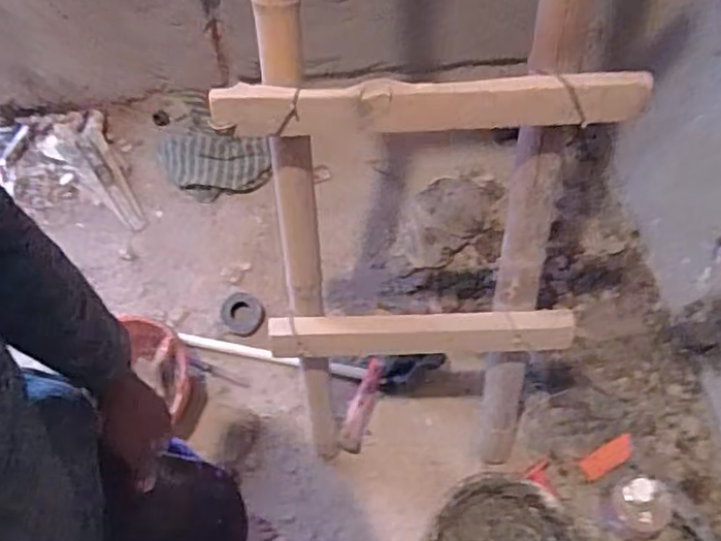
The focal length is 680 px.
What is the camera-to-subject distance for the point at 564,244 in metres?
1.611

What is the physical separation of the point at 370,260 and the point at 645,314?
62.9 cm

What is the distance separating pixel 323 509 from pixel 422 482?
0.201 metres

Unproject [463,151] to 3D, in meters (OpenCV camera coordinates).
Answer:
(0.262, -0.302, 1.693)

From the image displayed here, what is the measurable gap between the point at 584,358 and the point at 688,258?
296 millimetres

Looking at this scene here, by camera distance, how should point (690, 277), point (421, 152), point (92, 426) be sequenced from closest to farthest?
point (92, 426)
point (690, 277)
point (421, 152)

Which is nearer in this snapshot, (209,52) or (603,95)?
(603,95)

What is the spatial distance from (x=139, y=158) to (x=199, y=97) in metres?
0.220

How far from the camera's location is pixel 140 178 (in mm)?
1670

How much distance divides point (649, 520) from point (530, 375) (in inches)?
13.75

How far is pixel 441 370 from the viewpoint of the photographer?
1.433 meters

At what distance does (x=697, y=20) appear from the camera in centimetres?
123.5

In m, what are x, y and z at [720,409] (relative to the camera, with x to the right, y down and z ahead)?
(0.706, 0.271, 1.325)

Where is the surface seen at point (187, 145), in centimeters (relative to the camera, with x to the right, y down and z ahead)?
(-42.3, -30.8, 165.0)

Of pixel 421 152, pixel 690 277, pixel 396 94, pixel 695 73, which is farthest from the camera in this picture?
pixel 421 152

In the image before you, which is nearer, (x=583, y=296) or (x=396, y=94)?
(x=396, y=94)

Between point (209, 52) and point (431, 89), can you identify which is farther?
point (209, 52)

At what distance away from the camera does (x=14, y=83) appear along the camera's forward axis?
5.426 ft

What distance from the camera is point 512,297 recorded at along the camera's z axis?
1.041 m

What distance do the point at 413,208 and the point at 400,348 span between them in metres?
0.584

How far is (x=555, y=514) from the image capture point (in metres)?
1.164

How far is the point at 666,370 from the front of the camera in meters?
1.444

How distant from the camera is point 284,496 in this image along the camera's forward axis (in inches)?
52.96
